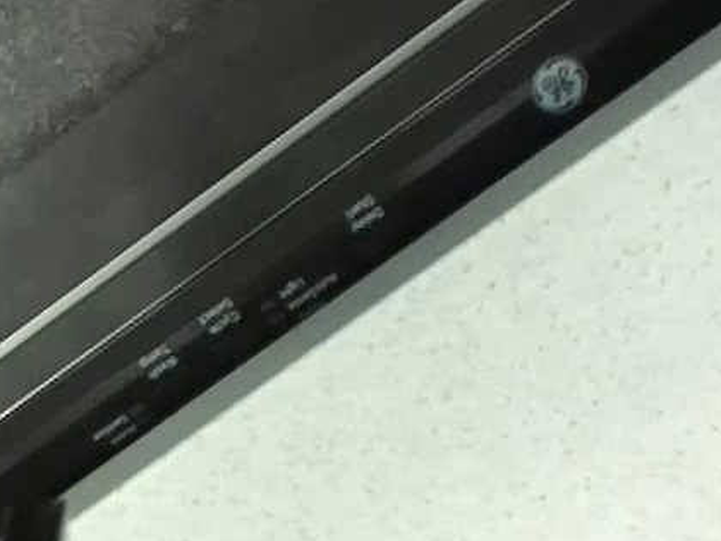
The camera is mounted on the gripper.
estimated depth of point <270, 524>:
0.463 meters.
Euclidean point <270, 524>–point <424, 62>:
0.211 meters.
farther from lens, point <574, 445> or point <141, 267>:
Point <141, 267>.
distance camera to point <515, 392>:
0.465 meters.
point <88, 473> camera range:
0.490 meters.
